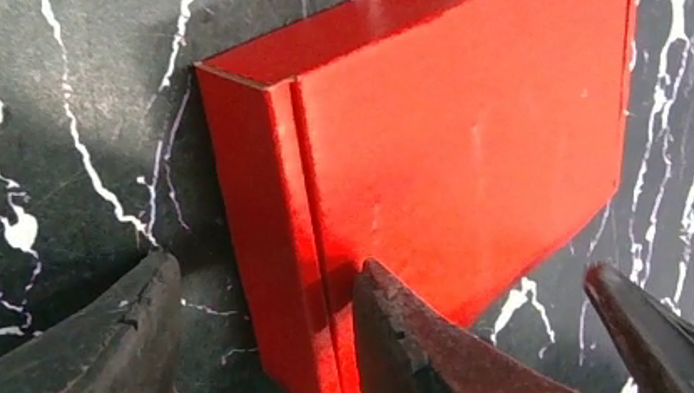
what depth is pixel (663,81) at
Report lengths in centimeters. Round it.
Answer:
30 cm, roughly.
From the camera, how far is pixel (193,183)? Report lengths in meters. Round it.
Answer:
Roughly 0.15 m from the viewpoint.
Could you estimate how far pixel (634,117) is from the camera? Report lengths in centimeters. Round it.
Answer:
Its depth is about 29 cm.
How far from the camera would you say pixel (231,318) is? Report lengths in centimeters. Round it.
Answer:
Depth: 17 cm.
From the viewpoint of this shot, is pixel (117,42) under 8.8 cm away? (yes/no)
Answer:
No.
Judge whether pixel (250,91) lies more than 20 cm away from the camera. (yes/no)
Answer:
No.
